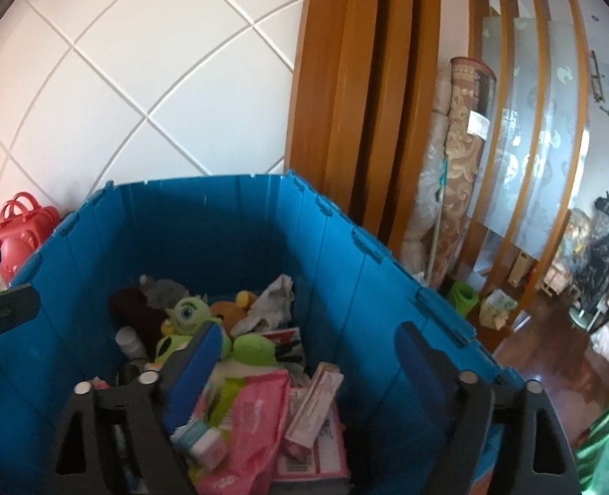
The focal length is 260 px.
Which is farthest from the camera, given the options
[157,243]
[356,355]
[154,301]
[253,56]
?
[253,56]

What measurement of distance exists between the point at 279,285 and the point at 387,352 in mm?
265

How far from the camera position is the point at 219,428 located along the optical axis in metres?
0.217

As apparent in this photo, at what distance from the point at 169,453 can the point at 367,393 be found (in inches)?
9.97

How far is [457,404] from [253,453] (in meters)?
0.209

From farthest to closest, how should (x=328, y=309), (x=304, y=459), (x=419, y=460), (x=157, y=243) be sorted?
1. (x=157, y=243)
2. (x=328, y=309)
3. (x=304, y=459)
4. (x=419, y=460)

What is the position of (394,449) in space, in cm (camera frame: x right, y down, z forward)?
(8.9, 20.0, 18.5)

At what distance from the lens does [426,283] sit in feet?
3.394

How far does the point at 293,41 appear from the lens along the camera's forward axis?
0.605 metres

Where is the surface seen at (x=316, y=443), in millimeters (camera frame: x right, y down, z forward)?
(11, 191, 198)

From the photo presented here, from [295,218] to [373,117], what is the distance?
487 millimetres

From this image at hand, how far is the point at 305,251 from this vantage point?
0.409 meters

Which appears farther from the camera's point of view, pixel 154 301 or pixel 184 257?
pixel 184 257

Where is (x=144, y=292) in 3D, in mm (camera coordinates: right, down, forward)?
(-338, 93, 461)

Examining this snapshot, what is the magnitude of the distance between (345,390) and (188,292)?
0.389m

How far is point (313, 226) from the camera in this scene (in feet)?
1.246

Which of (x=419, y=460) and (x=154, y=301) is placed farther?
(x=154, y=301)

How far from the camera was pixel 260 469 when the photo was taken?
0.161 meters

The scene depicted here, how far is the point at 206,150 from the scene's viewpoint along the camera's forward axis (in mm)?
693

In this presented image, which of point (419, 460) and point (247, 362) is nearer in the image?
point (419, 460)

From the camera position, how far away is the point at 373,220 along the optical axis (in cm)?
86.0

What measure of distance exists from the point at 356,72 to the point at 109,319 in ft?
2.647

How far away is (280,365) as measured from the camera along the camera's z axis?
1.027 feet
